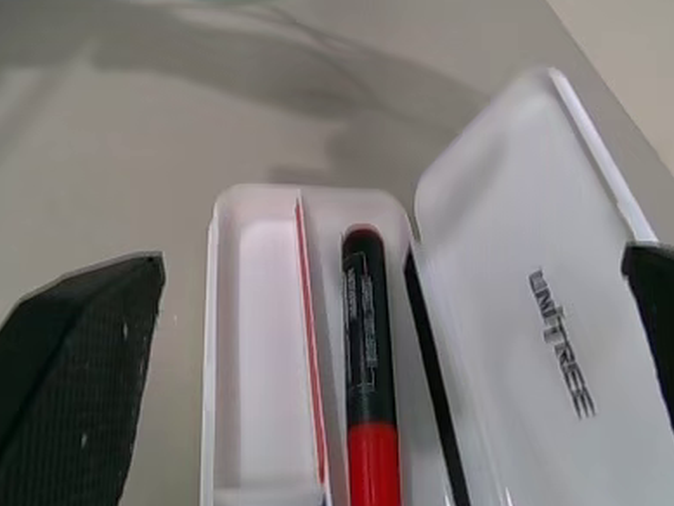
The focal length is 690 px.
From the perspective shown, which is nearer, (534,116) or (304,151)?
(534,116)

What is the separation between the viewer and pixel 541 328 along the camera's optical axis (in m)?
0.240

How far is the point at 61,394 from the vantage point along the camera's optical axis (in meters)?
0.067

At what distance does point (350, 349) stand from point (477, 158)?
0.096 meters

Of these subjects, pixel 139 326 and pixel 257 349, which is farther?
pixel 257 349

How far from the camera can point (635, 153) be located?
431mm

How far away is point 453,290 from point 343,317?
0.049 meters

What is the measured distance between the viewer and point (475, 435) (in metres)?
0.264

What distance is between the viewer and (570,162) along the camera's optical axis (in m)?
0.231

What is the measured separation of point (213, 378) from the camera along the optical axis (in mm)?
279

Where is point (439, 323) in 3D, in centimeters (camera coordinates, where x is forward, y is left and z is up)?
(29.9, -4.4, -3.0)

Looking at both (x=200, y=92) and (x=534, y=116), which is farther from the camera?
(x=200, y=92)

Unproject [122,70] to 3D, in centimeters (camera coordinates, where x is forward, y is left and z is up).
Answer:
(40.1, 12.8, 10.9)

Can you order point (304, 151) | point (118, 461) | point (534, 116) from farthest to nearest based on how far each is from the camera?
point (304, 151) → point (534, 116) → point (118, 461)

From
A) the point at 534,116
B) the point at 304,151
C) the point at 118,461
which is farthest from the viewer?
the point at 304,151

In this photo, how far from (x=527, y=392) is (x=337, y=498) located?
0.079 m

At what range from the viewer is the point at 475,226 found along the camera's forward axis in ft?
0.937

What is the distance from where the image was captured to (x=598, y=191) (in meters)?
0.217

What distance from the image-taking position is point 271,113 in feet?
1.295

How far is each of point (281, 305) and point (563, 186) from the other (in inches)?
5.27

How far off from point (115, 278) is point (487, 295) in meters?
0.205

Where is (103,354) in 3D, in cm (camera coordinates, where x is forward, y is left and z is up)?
(7.8, 2.7, -1.1)

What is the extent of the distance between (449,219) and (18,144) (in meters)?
0.224
